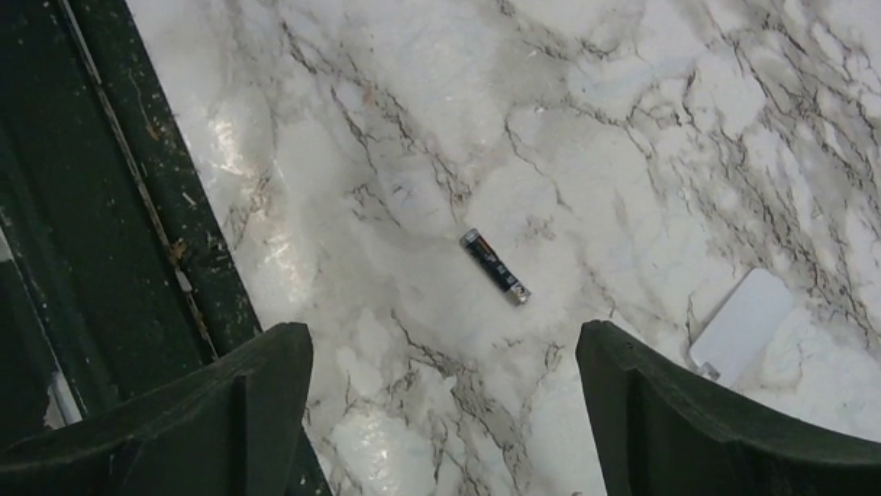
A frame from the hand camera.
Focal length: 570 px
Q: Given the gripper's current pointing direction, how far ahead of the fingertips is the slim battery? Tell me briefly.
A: Estimated 0.099 m.
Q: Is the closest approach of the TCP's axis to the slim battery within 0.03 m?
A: No
